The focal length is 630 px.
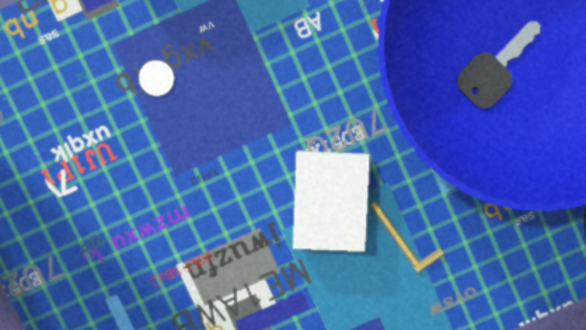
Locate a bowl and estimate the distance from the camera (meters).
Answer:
[568,80], 0.338 meters

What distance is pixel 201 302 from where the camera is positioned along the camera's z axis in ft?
1.166

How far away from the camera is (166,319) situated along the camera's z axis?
357 millimetres

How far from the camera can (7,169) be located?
1.167 ft

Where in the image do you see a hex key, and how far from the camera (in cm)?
(403, 243), 34.6 cm

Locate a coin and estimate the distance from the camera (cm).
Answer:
[156,77], 34.8 cm

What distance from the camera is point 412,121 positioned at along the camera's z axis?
12.25 inches

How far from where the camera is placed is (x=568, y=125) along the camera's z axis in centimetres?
33.3

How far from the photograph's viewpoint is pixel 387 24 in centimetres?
29.8

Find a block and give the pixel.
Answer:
(331,201)

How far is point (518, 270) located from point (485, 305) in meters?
0.027

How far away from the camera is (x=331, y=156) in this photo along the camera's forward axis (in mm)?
324

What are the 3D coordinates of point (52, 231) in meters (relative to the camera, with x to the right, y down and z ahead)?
(-0.133, 0.037, 0.357)

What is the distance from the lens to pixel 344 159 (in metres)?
0.324

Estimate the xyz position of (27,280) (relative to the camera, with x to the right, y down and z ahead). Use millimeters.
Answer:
(-148, 64, 358)
